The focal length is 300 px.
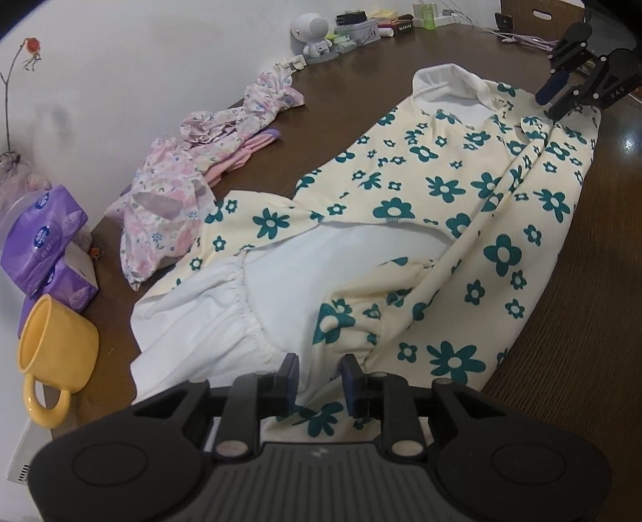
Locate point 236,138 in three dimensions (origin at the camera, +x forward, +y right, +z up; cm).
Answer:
(34.5, -11.2, 20.2)

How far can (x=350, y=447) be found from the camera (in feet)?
0.198

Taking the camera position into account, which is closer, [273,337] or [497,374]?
[497,374]

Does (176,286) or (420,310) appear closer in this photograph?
(420,310)

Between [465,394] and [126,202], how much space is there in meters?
0.275

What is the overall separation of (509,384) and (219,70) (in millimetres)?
687

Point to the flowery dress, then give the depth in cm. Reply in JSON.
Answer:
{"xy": [461, 193], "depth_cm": 22.3}

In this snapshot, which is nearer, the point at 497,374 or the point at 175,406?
the point at 175,406

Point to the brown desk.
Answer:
(582, 341)

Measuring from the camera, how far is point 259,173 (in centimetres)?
32.7

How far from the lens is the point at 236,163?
0.345m

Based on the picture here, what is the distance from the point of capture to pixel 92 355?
252 millimetres

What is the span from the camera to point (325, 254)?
0.745ft

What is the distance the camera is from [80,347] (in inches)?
9.37

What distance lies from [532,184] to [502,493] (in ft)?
0.771

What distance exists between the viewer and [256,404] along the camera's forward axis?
0.080 m

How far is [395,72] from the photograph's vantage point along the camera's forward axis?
1.334ft

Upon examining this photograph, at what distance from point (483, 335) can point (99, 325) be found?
1.254 ft

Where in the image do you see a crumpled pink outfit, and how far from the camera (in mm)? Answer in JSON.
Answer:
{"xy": [180, 181], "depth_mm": 288}

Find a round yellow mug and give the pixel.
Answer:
(56, 357)

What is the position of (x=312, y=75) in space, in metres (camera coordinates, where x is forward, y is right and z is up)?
(0.490, -0.018, 0.442)
